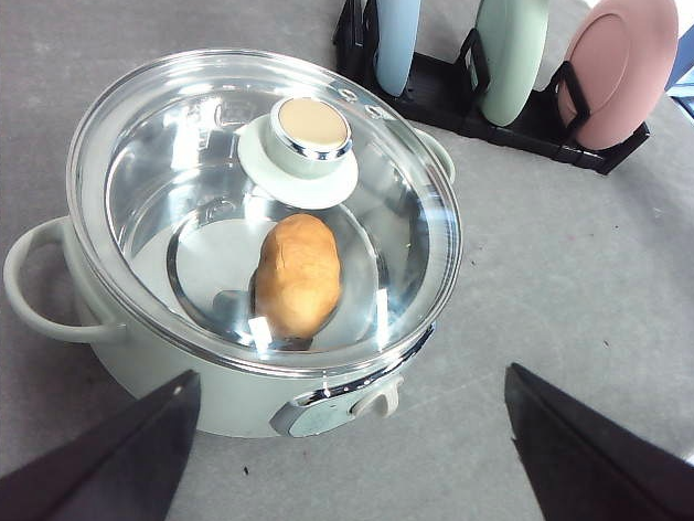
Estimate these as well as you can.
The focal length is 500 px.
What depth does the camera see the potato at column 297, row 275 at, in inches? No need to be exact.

13

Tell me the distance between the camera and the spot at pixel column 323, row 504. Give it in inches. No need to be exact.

14

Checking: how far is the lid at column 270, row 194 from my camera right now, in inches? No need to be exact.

11

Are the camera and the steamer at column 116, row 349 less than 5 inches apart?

nope

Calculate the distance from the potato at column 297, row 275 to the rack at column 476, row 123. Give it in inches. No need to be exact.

16

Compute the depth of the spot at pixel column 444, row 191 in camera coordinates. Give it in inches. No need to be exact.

15

